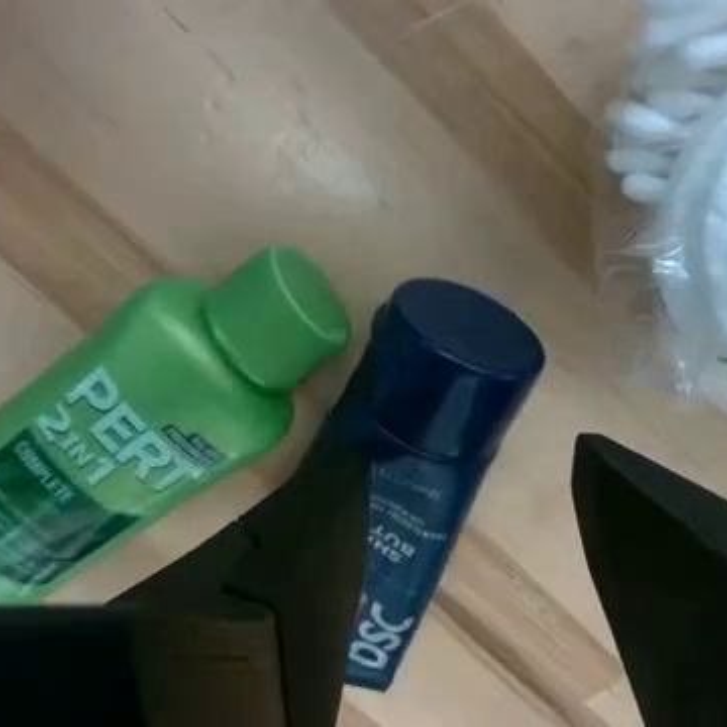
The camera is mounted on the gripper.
Left/right offset of the green bottle @ x=83, y=475 with respect to the end effector?
A: 7.0 cm left B: 7.0 cm right
A
Straight-line distance, gripper fingertips to the dark blue tube @ x=437, y=374?
A: 5.0 cm B: 3.1 cm C: 1.9 cm
C
find the forward offset of the green bottle @ x=83, y=475 from the fingertips along the tool axis
0.5 cm.
